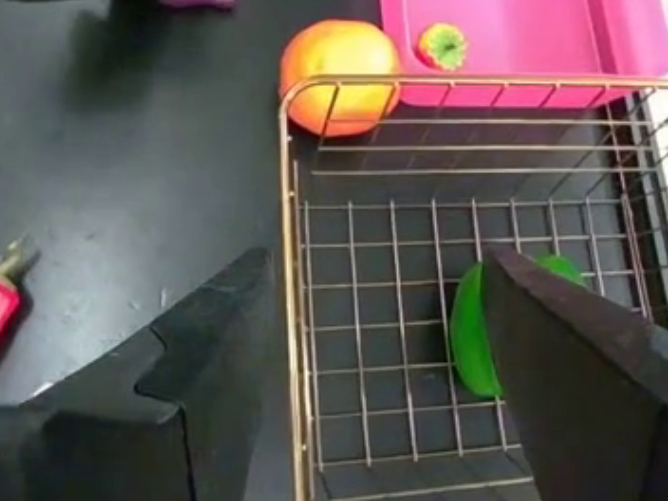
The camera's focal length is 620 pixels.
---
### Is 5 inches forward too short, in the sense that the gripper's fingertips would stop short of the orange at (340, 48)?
Yes

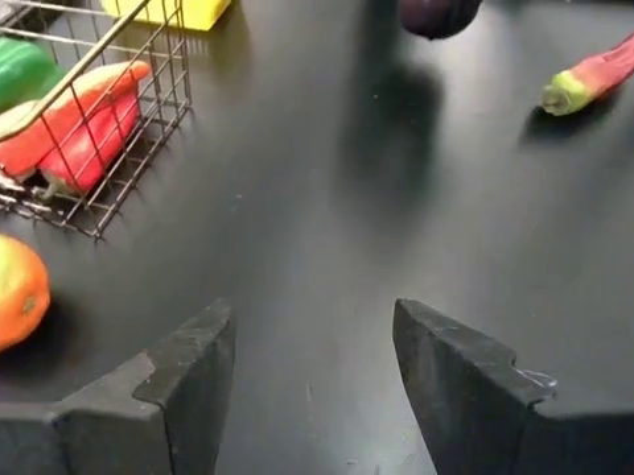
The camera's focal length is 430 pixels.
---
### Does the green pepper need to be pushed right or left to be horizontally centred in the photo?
Right

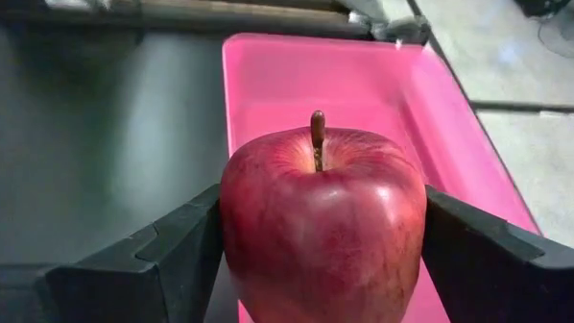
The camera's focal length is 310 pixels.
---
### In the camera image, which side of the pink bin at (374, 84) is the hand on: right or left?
Left

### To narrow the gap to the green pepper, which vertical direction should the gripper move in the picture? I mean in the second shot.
Up

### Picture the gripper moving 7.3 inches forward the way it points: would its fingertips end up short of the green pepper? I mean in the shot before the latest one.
Yes

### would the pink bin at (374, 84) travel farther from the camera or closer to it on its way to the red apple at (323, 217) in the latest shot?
Closer

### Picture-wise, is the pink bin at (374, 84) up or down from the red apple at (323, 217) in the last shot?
Up

